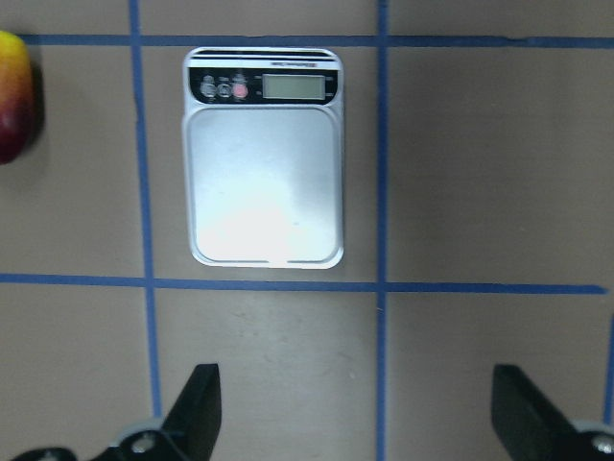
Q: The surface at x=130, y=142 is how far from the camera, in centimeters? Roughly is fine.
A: Approx. 44 cm
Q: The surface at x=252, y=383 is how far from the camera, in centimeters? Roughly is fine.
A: Approx. 47 cm
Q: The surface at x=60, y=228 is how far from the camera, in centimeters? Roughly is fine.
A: Approx. 45 cm
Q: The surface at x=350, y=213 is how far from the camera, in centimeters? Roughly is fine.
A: Approx. 45 cm
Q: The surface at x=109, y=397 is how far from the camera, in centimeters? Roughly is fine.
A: Approx. 47 cm
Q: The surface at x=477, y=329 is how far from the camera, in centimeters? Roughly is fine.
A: Approx. 46 cm
